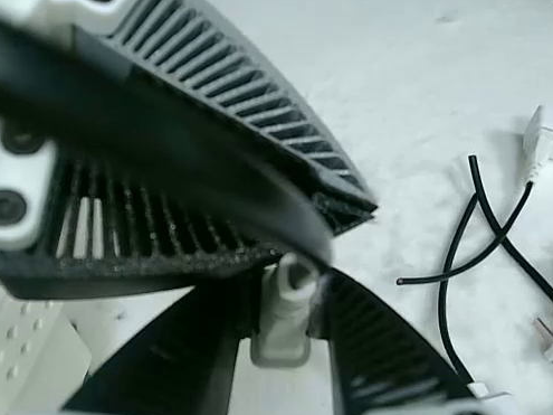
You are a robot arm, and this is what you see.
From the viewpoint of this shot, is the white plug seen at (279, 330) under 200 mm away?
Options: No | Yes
Yes
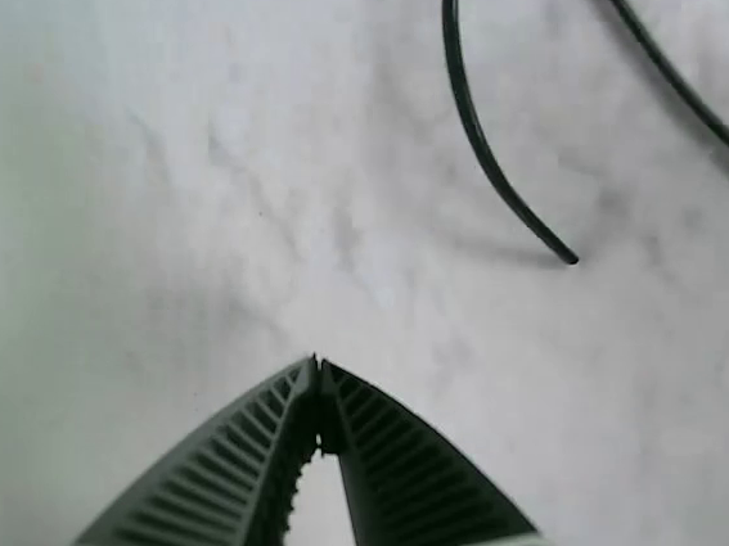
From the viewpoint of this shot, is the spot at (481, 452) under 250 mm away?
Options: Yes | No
Yes
